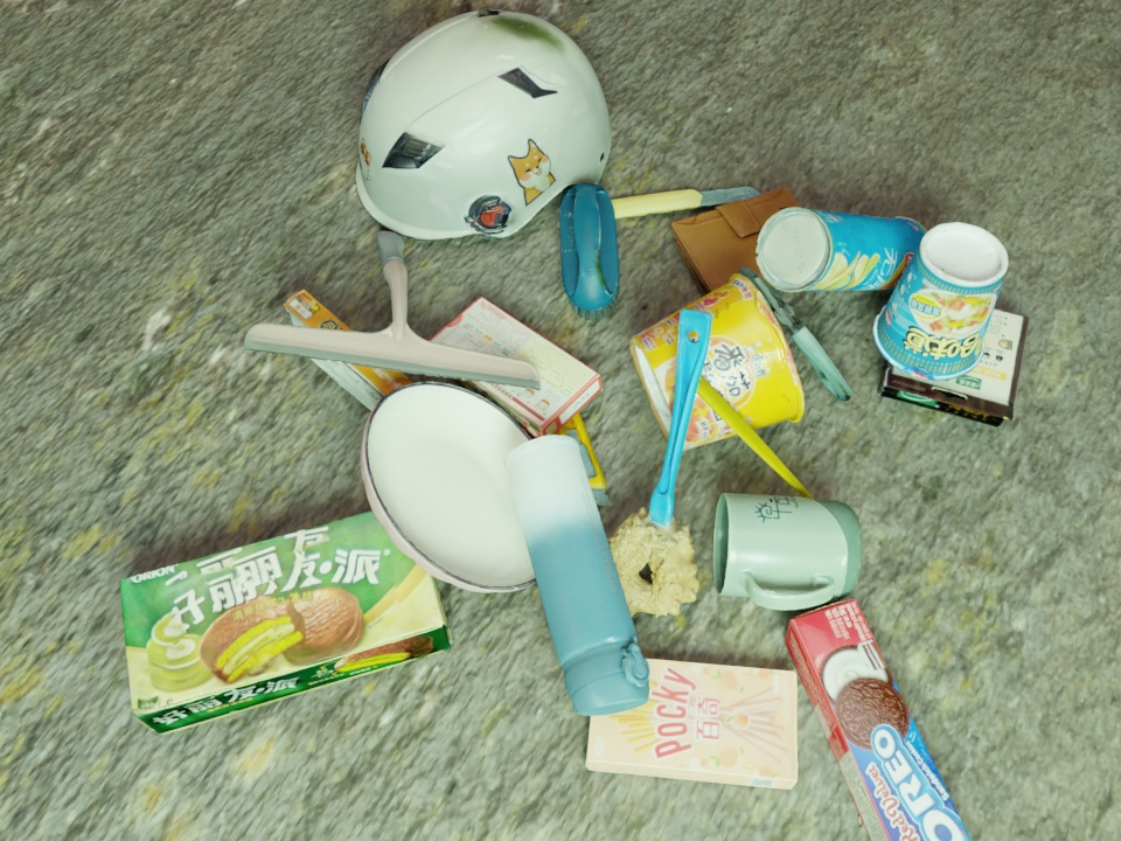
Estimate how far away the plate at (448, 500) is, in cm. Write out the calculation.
Endpoints: (449, 383), (449, 584)
Real size ≈ 16.3 cm
Size in pixels = 584 − 383 = 201 px
Focal length ≈ 1070 px
Distance = focal length × real size / size in pixels = 1070 × 16.3 / 201 = 86.8 cm
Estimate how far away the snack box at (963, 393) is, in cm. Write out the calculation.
Endpoints: (884, 366), (1014, 401)
Real size ≈ 12.1 cm
Size in pixels = √((1014 − 884)² + (401 − 366)²) = 135 px
Distance = focal length × real size / size in pixels = 1070 × 12.1 / 135 = 95.9 cm
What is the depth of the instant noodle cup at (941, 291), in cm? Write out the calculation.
Endpoints: (964, 222), (916, 378)
Real size ≈ 13.8 cm
Size in pixels = √((964 − 916)² + (378 − 222)²) = 163 px
Distance = focal length × real size / size in pixels = 1070 × 13.8 / 163 = 90.6 cm
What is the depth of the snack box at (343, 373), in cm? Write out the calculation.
Endpoints: (283, 303), (387, 394)
Real size ≈ 12.4 cm
Size in pixels = √((387 − 283)² + (394 − 303)²) = 138 px
Distance = focal length × real size / size in pixels = 1070 × 12.4 / 138 = 96.1 cm
